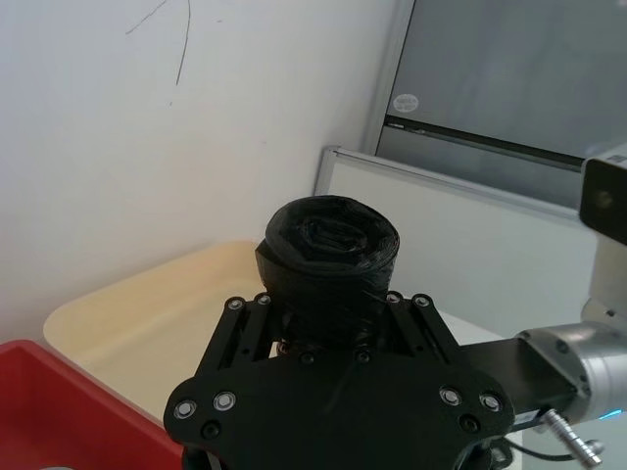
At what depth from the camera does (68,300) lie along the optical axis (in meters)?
0.437

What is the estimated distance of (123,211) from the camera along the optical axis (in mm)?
466

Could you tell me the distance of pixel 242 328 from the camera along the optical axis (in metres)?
0.155

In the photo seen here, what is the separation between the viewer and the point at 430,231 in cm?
82.4

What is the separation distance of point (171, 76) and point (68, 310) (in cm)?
28.1

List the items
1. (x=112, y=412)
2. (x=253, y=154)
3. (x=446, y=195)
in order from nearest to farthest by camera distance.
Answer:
(x=112, y=412), (x=253, y=154), (x=446, y=195)

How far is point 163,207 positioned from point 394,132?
0.750m

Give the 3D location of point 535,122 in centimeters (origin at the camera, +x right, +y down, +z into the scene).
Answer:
(56.2, -28.6, 96.3)

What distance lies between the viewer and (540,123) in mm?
961

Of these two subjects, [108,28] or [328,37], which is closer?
[108,28]

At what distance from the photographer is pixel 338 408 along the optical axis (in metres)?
0.111

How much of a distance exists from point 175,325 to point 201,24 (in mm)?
401

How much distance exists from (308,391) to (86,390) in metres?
0.290

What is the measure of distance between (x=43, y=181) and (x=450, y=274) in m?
0.739

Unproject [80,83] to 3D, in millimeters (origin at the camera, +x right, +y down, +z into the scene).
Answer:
(-213, -141, 351)

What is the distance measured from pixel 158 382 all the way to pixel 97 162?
0.883ft

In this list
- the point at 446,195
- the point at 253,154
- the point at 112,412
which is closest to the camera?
the point at 112,412

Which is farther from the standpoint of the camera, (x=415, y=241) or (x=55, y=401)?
(x=415, y=241)

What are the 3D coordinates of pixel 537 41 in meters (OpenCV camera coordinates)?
(0.541, -0.468, 0.917)

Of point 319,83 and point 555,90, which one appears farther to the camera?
point 555,90

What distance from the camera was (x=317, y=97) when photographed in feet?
2.377

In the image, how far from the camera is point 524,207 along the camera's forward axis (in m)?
0.749

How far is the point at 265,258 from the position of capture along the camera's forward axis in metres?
0.142
